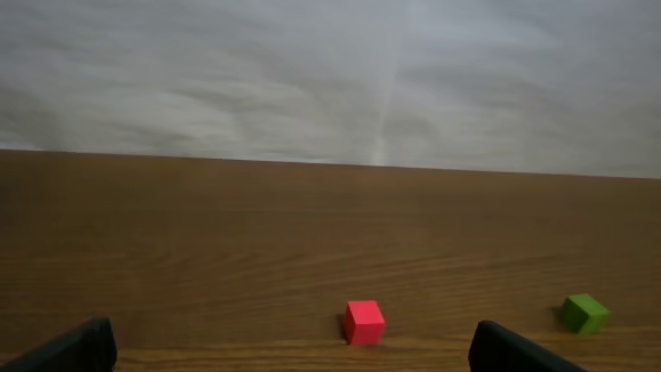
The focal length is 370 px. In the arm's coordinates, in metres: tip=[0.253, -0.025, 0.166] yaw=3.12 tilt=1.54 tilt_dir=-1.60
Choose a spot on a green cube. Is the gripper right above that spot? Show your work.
Green cube: at (585, 313)
Spot straight below the gripper: below the image
Gap right in the image ≈ 0.290 m
Gap up in the image ≈ 0.209 m
Image right, in the arm's axes = (cos(yaw), sin(yaw)) = (cos(3.12), sin(3.12)) = (-1.000, 0.022)
Image up, in the arm's axes = (-sin(yaw), cos(yaw)) = (-0.022, -1.000)
Move = gap right × image right + gap up × image up = 0.290 × (-1.000, 0.022) + 0.209 × (-0.022, -1.000) = (-0.295, -0.203) m
Target = tip + move = (0.253, -0.025) + (-0.295, -0.203) = (-0.042, -0.228) m
Length of the move = √((-0.295)² + (-0.203)²) = 0.358 m
Lined up (within 0.02 m)? 0.358 ≥ 0.02, so no
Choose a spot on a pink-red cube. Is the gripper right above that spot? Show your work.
Pink-red cube: at (364, 322)
Spot straight below the gripper: below the image
Gap right in the image ≈ 0.071 m
Gap up in the image ≈ 0.164 m
Image right, in the arm's axes = (cos(yaw), sin(yaw)) = (cos(3.12), sin(3.12)) = (-1.000, 0.022)
Image up, in the arm's axes = (-sin(yaw), cos(yaw)) = (-0.022, -1.000)
Move = gap right × image right + gap up × image up = 0.071 × (-1.000, 0.022) + 0.164 × (-0.022, -1.000) = (-0.075, -0.162) m
Target = tip + move = (0.253, -0.025) + (-0.075, -0.162) = (0.178, -0.187) m
Length of the move = √((-0.075)² + (-0.162)²) = 0.179 m
Lined up (within 0.02 m)? 0.179 ≥ 0.02, so no
